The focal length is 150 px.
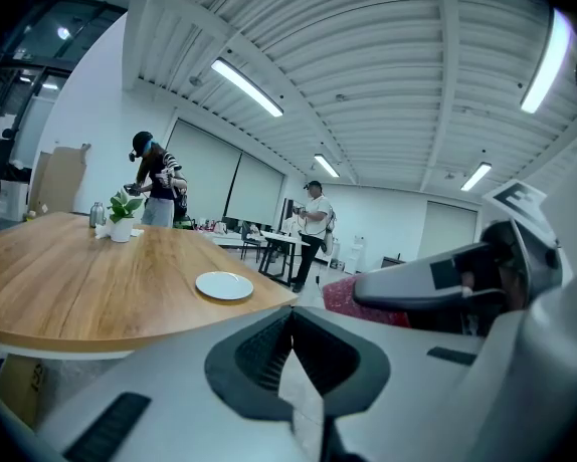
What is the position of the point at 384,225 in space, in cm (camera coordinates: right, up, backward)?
(272.6, 15.5, -388.1)

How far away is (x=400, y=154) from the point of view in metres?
2.545

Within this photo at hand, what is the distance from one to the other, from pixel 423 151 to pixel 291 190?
12.890 feet

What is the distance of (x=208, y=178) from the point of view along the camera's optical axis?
3289mm

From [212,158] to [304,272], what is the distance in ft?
10.869

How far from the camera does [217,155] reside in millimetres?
3300

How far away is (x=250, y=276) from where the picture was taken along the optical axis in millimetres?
519

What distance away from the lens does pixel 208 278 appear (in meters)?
0.397

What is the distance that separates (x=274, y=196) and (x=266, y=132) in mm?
2076

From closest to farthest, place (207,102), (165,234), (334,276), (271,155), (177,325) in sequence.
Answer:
1. (177,325)
2. (165,234)
3. (207,102)
4. (334,276)
5. (271,155)

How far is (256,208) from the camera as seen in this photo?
450.8cm

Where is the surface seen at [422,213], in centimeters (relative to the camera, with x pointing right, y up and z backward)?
(369.7, 48.3, -335.4)

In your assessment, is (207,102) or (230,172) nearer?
(207,102)

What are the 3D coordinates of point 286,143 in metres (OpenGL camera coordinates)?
(-0.044, 2.267, -3.577)

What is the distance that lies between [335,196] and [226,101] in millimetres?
3958

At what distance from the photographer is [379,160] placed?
3.061 m

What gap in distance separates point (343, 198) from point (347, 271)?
2291 mm

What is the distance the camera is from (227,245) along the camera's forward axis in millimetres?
3693

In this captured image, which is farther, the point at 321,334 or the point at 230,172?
the point at 230,172

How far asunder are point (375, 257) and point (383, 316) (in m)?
4.548

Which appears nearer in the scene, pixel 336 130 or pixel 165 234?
pixel 165 234

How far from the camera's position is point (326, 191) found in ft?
16.363

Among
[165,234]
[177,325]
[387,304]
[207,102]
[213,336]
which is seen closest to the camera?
[213,336]
